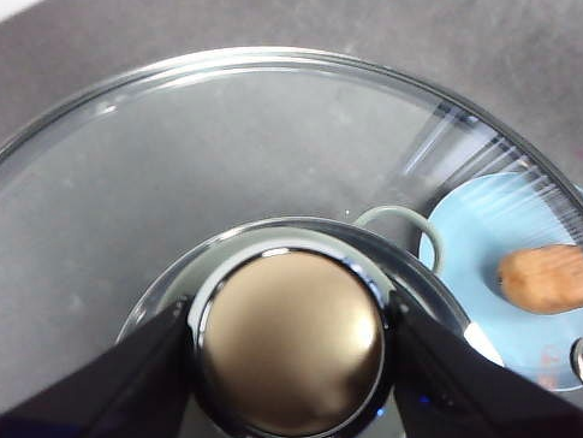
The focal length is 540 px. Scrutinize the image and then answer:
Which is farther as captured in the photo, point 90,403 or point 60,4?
point 60,4

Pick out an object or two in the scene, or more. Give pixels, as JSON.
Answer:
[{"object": "glass lid", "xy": [198, 152]}]

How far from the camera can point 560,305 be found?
1.516 feet

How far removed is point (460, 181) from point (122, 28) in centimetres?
42.2

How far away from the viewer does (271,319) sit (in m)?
0.107

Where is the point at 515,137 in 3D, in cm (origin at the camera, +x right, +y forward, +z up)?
(7.7, 18.8, 2.8)

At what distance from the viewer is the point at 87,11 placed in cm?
63.0

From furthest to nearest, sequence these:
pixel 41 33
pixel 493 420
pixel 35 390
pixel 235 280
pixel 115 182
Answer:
pixel 41 33 > pixel 115 182 > pixel 35 390 > pixel 235 280 > pixel 493 420

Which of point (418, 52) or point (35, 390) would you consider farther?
point (418, 52)

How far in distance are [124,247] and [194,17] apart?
0.288 meters

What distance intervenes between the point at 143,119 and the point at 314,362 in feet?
1.861

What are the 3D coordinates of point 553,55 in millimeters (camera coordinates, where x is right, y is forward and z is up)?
(296, 614, 184)

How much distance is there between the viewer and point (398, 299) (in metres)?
0.125

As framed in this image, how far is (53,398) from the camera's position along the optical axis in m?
0.085

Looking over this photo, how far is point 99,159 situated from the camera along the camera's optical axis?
1.952ft

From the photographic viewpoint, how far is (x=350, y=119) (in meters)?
0.654

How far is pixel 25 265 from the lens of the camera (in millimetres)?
515

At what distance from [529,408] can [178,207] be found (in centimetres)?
48.2
